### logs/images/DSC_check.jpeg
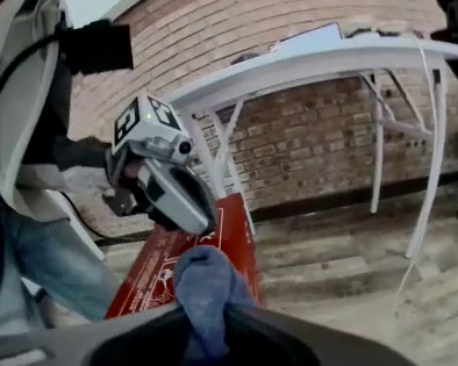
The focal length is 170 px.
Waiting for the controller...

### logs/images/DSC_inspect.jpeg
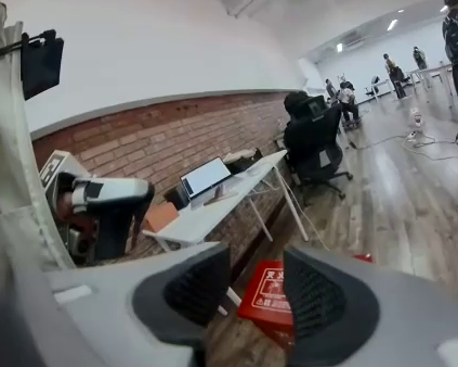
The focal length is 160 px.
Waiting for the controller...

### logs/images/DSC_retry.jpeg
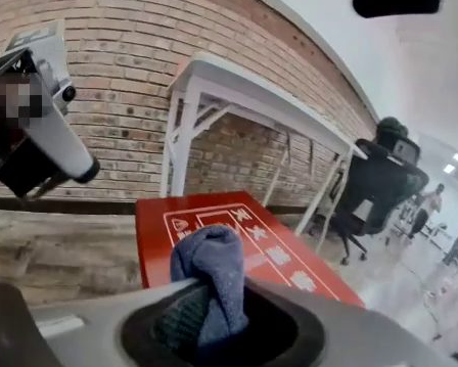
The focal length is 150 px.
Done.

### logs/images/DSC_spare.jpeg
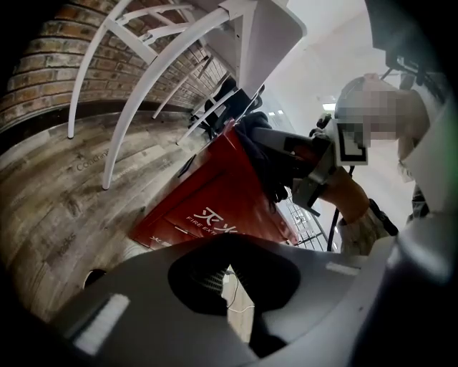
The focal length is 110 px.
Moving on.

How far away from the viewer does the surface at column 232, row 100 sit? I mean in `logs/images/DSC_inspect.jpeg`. 1729 millimetres
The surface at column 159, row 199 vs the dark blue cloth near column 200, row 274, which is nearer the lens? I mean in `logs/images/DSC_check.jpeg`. the dark blue cloth near column 200, row 274
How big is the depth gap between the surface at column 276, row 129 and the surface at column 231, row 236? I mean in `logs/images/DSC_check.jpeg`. 688 millimetres
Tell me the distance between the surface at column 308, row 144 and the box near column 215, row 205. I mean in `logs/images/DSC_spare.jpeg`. 173 millimetres
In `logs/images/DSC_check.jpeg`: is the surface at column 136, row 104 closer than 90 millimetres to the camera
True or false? false
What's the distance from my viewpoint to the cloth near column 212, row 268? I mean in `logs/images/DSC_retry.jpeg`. 85 millimetres
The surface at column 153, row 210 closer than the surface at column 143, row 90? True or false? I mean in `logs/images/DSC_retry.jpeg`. true
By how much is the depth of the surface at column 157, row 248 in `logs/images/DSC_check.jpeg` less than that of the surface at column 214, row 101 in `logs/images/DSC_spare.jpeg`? 483 millimetres
